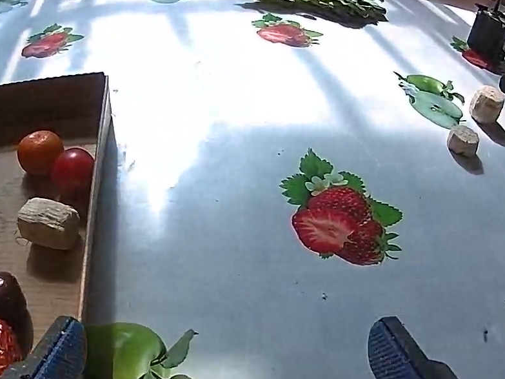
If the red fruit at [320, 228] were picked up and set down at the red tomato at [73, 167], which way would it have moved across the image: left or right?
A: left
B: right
A
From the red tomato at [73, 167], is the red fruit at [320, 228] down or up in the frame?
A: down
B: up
A
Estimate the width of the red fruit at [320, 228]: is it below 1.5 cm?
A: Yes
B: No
B
